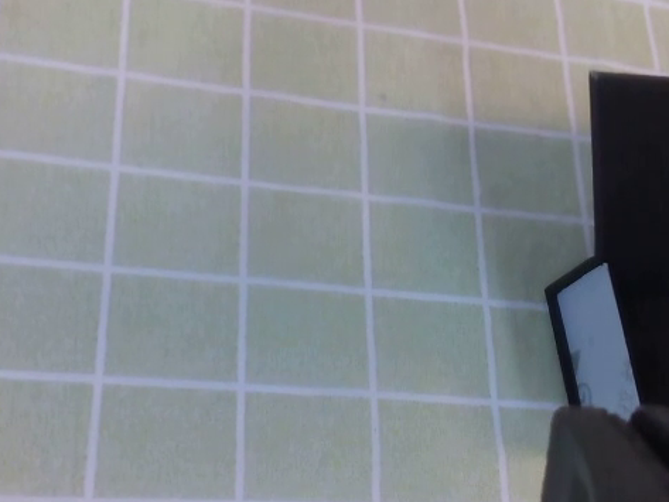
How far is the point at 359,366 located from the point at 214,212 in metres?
0.078

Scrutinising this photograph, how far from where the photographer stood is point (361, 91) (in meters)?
0.355

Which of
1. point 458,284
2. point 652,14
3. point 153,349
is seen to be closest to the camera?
point 153,349

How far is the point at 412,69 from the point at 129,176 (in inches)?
5.10

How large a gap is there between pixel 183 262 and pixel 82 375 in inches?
2.12

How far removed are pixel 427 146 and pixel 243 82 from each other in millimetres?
79

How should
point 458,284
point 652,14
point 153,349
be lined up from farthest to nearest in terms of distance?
point 652,14 > point 458,284 > point 153,349

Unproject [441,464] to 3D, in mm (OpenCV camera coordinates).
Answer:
(38, 76, 302)

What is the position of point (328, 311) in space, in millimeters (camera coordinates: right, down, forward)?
(-2, 22, 313)

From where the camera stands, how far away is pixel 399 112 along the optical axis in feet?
1.168

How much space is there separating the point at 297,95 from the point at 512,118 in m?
0.093

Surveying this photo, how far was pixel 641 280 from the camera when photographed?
0.306 meters

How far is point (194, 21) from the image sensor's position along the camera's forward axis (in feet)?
1.137

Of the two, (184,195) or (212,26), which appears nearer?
(184,195)

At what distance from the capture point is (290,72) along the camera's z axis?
34.9 centimetres

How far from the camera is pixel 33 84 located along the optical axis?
0.317 metres

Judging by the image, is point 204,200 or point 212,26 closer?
point 204,200

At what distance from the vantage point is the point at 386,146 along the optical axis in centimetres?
34.8

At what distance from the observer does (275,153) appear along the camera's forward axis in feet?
1.093

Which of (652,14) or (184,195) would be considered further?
(652,14)

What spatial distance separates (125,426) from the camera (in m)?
0.278

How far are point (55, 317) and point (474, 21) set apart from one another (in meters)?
0.221

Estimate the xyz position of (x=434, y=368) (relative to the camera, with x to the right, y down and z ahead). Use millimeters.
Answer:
(37, 43, 315)
